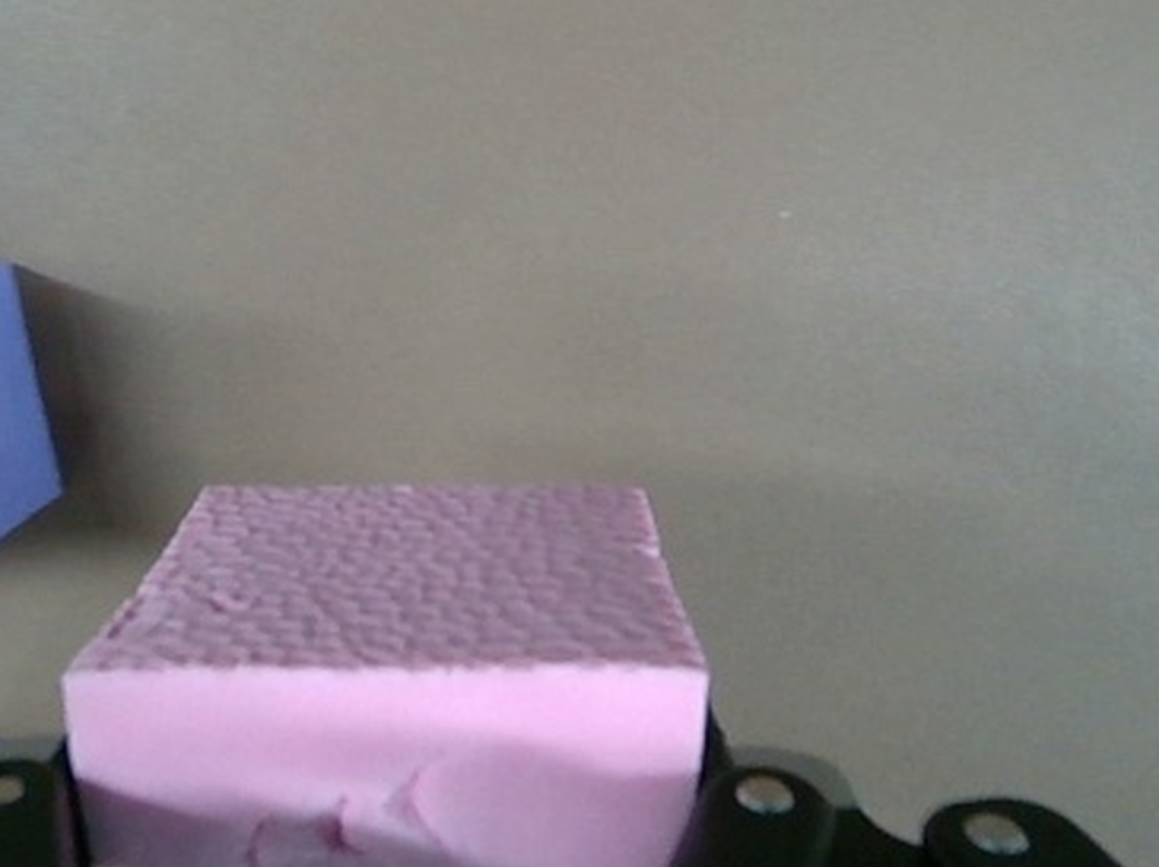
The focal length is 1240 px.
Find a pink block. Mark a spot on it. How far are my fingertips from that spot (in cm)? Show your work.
Where the fingertips would meet: at (412, 723), depth: about 16.4 cm
Pink block: at (392, 722), depth: about 11.3 cm
Forward = object depth - fingertip depth = 11.3 - 16.4 = -5.1 cm
Right of the fingertips: about 0.1 cm
Down from the fingertips: about -2.0 cm
Distance = sqrt(forward^2 + right^2 + down^2) = sqrt((-5.1)^2 + 0.1^2 + (-2.0)^2) = 5.5 cm
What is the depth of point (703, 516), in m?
0.311
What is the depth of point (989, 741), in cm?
31.6
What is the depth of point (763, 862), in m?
0.103
